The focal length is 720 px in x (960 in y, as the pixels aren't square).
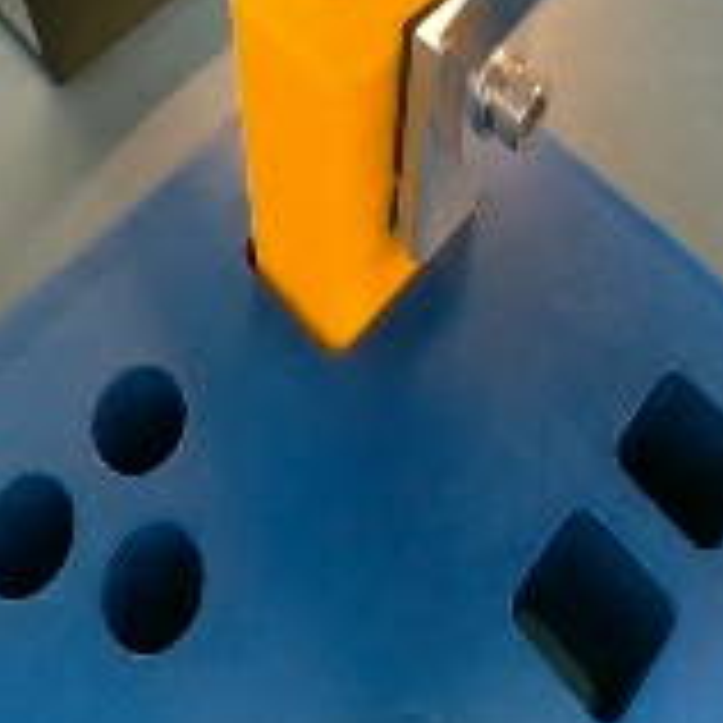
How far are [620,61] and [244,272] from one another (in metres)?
0.173

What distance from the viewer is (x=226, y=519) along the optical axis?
135mm

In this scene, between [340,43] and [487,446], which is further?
[487,446]

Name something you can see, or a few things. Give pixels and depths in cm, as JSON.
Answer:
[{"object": "arch", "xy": [345, 144], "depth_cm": 12.1}]

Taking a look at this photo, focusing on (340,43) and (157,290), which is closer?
(340,43)

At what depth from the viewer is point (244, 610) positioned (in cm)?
12.9

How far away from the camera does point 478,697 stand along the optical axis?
12.4 centimetres

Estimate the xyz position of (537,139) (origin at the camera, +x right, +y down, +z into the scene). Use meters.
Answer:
(0.043, -0.041, 0.176)

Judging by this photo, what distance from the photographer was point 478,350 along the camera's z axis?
5.98 inches

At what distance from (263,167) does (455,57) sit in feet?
0.145

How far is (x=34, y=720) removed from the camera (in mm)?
120

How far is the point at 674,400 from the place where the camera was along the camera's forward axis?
0.156 m

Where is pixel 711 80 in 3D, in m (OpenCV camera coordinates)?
(0.127, -0.077, 0.259)

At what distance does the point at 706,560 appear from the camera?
135 mm

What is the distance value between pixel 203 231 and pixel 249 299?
0.73 inches

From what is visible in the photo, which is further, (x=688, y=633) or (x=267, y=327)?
(x=267, y=327)

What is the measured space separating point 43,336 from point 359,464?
0.070 metres

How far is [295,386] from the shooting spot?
0.483ft
